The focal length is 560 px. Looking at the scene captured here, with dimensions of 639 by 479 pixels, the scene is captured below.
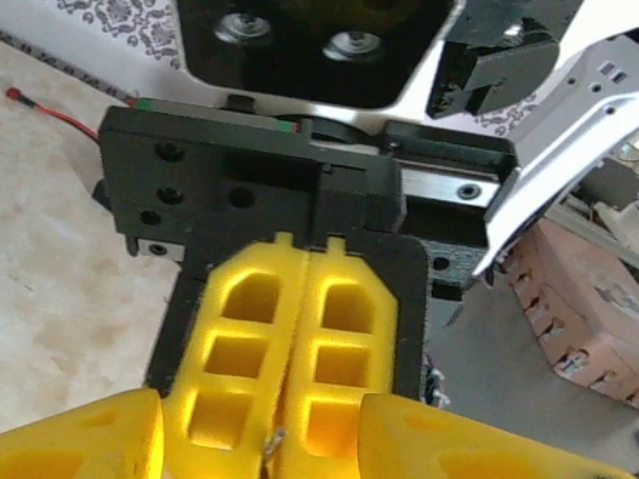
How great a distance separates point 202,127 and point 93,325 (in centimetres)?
32.4

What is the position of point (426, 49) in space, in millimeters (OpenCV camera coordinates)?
(17, -31, 92)

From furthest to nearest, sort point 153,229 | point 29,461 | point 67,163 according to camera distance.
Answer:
point 67,163 > point 153,229 > point 29,461

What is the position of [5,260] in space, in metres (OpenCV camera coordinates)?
(-0.235, 0.017, 0.398)

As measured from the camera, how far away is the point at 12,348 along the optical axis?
0.354 metres

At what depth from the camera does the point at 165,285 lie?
0.474 metres

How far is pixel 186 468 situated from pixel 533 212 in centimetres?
39.2

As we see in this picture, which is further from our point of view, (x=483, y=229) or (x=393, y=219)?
(x=483, y=229)

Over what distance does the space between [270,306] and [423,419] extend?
4.4cm

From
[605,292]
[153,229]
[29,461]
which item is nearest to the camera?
[29,461]

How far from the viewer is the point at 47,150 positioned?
0.511m

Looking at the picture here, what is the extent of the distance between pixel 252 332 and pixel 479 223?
72mm

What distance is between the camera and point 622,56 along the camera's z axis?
0.397 meters

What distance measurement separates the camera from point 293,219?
0.122 metres

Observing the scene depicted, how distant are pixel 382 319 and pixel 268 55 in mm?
55

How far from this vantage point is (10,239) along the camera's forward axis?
0.414 meters

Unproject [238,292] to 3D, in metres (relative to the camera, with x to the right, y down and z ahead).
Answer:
(-0.017, 0.011, 0.115)

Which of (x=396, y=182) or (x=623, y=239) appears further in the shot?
(x=623, y=239)

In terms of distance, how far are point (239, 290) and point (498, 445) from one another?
0.187 feet

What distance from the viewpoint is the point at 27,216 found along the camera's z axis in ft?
1.440

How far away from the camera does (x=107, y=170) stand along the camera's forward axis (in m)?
0.131

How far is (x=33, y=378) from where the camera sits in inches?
13.73
